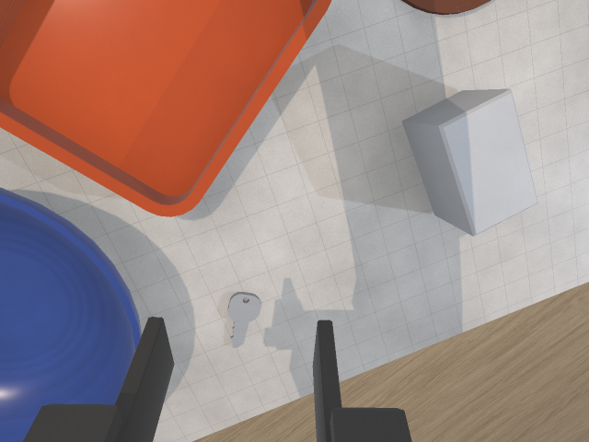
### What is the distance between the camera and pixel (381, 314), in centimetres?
26.1 cm

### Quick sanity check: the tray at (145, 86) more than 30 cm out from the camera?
nope

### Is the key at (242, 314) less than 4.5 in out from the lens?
nope

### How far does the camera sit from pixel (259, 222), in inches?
8.9 in

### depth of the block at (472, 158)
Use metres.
0.190 m

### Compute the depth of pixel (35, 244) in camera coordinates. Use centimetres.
20.3 cm

